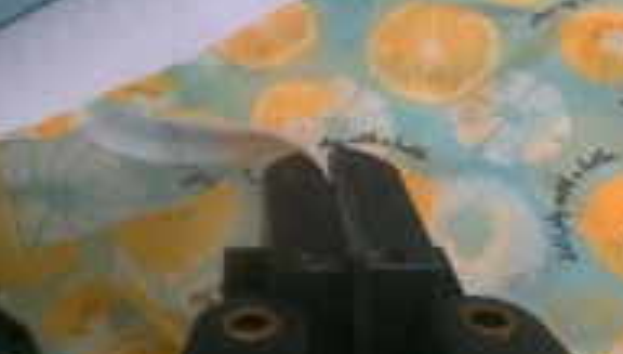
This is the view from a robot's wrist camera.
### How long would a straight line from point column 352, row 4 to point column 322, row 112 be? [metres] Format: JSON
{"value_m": 0.056}

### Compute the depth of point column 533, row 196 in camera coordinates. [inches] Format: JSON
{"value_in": 9.6}

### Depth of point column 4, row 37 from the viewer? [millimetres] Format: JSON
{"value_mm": 317}

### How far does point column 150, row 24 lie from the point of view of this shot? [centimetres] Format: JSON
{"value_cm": 31.7}

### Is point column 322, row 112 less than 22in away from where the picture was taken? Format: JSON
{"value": true}

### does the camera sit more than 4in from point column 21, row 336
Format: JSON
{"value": true}

